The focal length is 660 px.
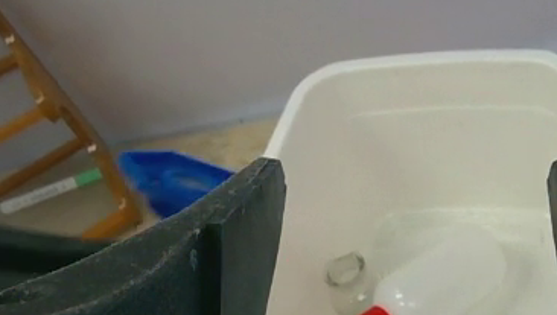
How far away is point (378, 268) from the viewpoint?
0.610m

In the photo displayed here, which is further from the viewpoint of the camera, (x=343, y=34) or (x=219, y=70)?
(x=219, y=70)

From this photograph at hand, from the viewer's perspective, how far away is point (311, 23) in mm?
742

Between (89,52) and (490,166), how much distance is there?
0.484 meters

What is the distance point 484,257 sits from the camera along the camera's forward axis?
1.694 feet

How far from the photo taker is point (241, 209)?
4.59 inches

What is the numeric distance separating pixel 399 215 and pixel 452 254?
0.408 ft

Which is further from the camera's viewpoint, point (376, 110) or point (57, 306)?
point (376, 110)

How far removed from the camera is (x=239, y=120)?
0.845 meters

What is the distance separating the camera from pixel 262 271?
13.3 cm

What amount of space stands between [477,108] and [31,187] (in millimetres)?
561

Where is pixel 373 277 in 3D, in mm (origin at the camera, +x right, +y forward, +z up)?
(76, 527, -95)

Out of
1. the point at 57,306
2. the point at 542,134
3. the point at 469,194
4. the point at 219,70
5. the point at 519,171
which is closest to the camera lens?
the point at 57,306

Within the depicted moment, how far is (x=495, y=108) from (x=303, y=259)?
7.57 inches

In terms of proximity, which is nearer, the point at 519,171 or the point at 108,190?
the point at 519,171

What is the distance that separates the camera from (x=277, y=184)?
0.145 m

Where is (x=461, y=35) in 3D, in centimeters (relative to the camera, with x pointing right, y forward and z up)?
(21.1, 73.3, 14.1)

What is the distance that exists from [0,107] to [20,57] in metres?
0.073

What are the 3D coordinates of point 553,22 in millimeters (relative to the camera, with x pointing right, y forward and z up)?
(314, 704, 155)

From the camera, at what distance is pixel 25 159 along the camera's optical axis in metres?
0.919

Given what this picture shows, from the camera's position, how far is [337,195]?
57.1 centimetres

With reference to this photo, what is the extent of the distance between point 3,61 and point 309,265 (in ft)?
1.502

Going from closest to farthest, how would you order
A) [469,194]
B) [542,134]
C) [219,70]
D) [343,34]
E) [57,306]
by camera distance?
[57,306]
[542,134]
[469,194]
[343,34]
[219,70]
